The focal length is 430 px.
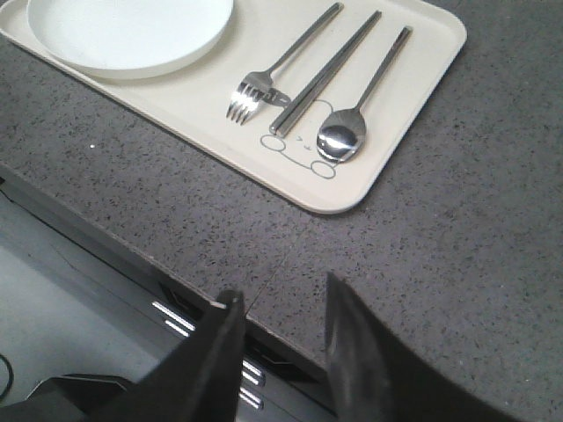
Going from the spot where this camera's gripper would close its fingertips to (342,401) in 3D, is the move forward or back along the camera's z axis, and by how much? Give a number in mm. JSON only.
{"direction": "back", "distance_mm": 20}

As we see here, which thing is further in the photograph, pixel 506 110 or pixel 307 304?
pixel 506 110

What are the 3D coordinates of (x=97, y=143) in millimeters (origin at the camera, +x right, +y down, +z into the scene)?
(-142, -45, 341)

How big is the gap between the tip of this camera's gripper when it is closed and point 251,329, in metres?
0.180

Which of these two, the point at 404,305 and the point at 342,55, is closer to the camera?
the point at 404,305

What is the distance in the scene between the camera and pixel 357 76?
0.391 m

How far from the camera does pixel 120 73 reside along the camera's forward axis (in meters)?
0.357

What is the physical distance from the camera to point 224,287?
0.936ft

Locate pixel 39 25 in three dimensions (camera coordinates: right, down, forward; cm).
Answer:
(-21.4, -15.6, 39.0)

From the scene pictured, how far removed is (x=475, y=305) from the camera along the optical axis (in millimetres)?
286

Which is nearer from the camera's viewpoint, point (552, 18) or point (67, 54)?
point (67, 54)

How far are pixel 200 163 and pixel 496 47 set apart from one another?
0.309 metres

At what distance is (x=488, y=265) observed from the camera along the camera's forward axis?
0.988 feet

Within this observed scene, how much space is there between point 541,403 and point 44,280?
1.047 m

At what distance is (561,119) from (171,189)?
334 mm

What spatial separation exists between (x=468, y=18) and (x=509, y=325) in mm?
314

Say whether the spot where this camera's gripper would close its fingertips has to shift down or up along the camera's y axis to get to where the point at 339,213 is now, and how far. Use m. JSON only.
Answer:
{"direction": "up", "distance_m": 0.023}

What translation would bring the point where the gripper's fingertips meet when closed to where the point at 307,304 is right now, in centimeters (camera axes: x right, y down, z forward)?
(1.6, 3.6, 16.5)

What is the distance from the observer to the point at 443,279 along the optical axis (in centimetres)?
29.5

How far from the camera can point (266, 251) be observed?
0.300 m

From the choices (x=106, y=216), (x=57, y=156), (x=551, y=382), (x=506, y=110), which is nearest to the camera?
(x=551, y=382)

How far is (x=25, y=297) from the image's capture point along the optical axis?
1.010 meters

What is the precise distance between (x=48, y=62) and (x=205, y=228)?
212 mm

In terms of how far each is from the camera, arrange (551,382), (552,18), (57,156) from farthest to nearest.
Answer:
(552,18), (57,156), (551,382)

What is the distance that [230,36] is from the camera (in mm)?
408

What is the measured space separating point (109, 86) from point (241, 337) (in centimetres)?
32.0

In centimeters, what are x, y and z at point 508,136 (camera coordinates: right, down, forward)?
(19.1, -5.3, 36.3)
